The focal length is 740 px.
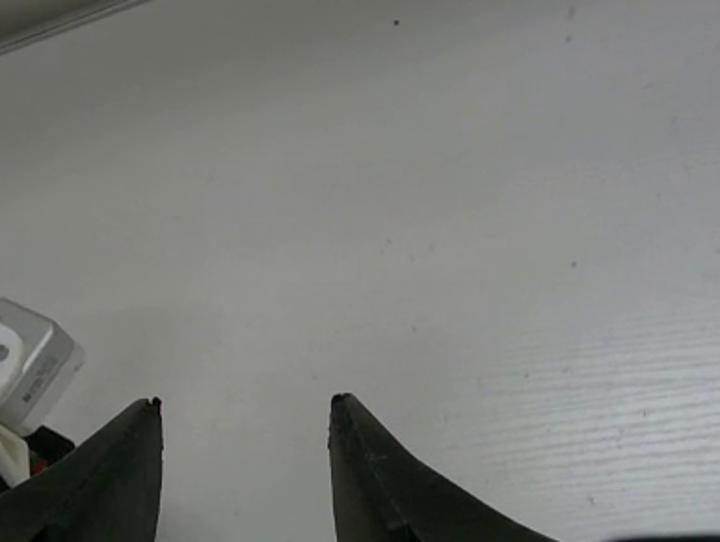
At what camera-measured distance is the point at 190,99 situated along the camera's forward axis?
1.807 feet

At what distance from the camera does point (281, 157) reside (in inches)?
19.39

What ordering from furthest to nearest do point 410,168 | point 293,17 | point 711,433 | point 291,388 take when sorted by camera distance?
point 293,17 > point 410,168 > point 291,388 > point 711,433

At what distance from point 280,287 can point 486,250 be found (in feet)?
0.40

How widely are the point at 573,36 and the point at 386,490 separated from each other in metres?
0.43

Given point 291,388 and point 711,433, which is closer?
point 711,433

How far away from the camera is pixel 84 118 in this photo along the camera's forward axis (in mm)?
582

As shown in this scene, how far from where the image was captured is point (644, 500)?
32.8cm

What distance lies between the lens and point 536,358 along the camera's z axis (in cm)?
37.4

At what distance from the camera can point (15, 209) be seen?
556 mm

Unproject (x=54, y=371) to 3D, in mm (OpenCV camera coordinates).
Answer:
(-115, 38, 265)

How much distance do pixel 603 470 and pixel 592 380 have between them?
0.04m

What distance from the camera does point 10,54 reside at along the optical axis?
2.184 feet

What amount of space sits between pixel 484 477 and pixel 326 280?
14.6 centimetres

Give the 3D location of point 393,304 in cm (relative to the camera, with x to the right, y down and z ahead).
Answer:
(1.8, 1.9, 41.2)

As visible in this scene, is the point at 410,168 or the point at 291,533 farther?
the point at 410,168

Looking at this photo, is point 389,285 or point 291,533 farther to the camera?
point 389,285

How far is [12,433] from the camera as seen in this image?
0.26 metres

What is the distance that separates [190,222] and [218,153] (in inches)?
2.22

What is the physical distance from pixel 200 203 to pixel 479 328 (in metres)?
0.21

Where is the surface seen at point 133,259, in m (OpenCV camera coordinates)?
(-0.155, -0.008, 0.490)

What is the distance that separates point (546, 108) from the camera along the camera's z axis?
445 mm

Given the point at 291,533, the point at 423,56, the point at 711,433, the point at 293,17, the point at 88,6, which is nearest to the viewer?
the point at 711,433
